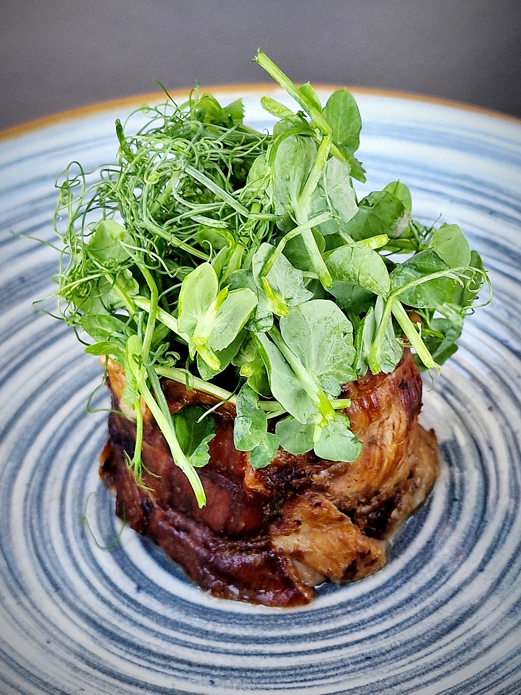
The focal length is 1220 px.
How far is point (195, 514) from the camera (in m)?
0.31
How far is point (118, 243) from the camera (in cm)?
29.4
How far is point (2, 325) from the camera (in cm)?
38.1
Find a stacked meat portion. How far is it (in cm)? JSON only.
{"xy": [278, 498], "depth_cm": 29.7}
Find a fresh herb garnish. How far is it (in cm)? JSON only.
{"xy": [253, 273], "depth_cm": 26.6}
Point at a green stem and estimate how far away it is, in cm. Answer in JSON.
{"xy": [172, 438], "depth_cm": 27.5}
